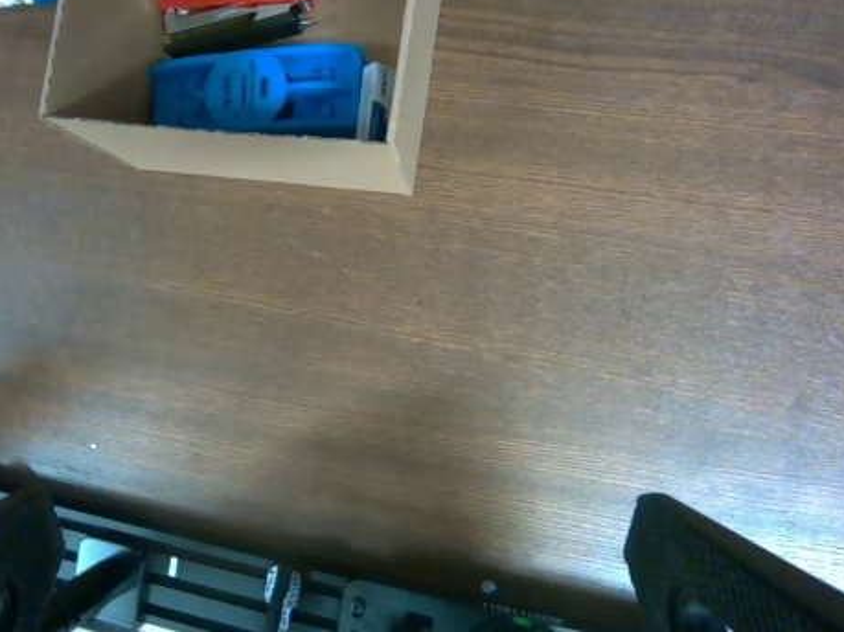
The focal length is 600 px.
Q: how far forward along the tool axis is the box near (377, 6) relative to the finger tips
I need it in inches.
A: About 14.1 inches.
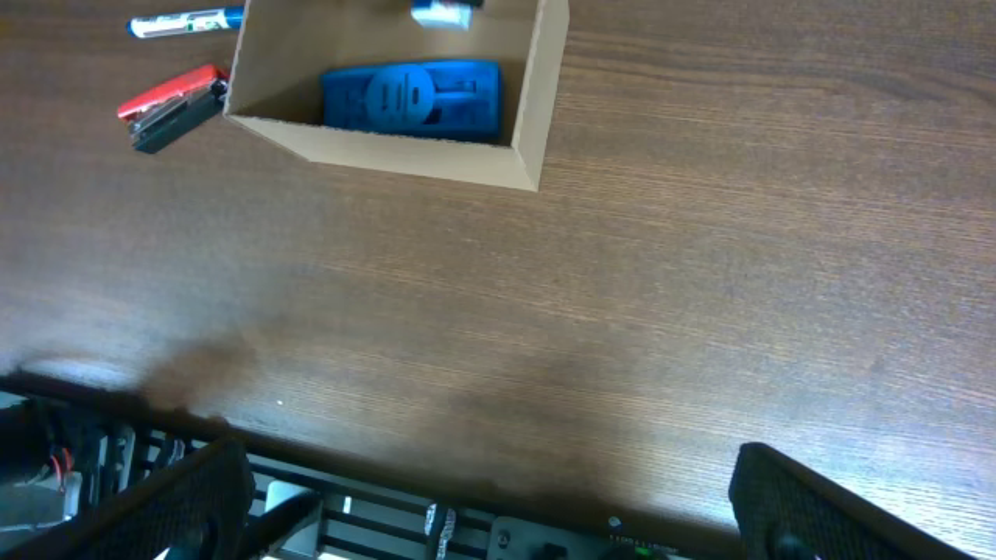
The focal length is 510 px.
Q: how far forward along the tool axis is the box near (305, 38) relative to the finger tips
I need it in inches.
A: About 13.4 inches.
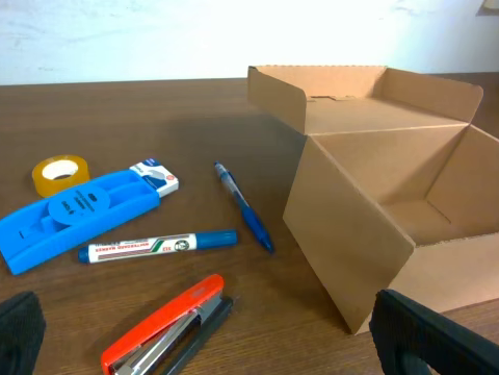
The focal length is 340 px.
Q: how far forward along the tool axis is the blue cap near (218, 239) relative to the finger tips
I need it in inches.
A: About 7.4 inches.
